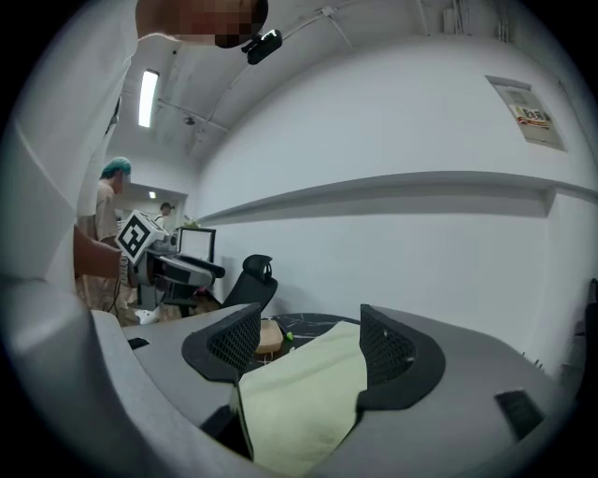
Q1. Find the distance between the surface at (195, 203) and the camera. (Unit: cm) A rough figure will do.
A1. About 296 centimeters from the camera.

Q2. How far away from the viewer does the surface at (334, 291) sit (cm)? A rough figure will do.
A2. Roughly 89 centimeters from the viewpoint.

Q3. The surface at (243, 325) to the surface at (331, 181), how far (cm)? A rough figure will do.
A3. Approximately 83 centimeters.

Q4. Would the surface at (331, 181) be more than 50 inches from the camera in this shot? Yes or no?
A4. no

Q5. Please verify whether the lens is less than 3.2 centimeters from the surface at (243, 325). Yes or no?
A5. no

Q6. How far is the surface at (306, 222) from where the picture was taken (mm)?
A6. I'd say 1065 millimeters.

